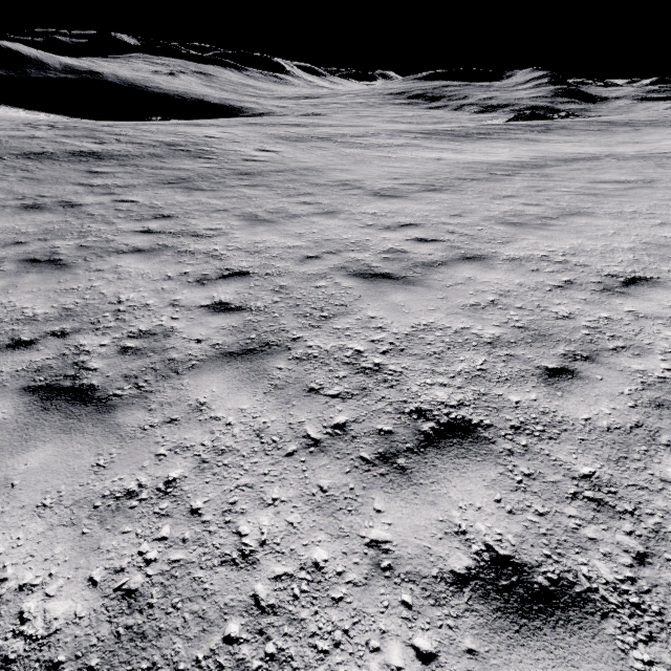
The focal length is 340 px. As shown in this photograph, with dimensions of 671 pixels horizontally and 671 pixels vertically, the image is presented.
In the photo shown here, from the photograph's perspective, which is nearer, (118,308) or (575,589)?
(575,589)

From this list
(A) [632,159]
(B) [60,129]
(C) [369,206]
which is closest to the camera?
(C) [369,206]

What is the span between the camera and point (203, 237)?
7008 mm

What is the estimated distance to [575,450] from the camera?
8.05 ft

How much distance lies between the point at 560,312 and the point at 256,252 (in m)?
4.88

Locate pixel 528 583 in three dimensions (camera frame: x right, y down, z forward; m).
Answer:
(1.04, 1.33, 1.80)

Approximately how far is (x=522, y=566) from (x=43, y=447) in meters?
3.59

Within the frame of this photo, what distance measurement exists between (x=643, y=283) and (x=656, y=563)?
4.15 m

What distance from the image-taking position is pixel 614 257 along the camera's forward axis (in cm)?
538

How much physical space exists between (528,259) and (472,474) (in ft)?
14.7

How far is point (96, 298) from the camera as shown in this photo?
190 inches

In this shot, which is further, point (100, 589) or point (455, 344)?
point (455, 344)

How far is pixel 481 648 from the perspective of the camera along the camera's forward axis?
1604 mm

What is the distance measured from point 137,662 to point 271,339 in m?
2.80

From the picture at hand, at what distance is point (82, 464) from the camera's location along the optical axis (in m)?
2.60

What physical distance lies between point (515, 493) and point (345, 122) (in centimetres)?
7990

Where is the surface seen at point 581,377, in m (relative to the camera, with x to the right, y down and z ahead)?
(2.26, 0.39, 3.08)

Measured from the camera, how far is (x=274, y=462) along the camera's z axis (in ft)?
8.30

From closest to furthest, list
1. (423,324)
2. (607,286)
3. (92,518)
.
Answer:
1. (92,518)
2. (423,324)
3. (607,286)

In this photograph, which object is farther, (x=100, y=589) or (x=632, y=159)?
(x=632, y=159)

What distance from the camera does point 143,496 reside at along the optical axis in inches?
92.7

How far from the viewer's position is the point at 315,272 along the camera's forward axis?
5.45 metres

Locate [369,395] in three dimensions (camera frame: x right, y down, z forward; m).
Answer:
(0.31, 0.55, 3.06)
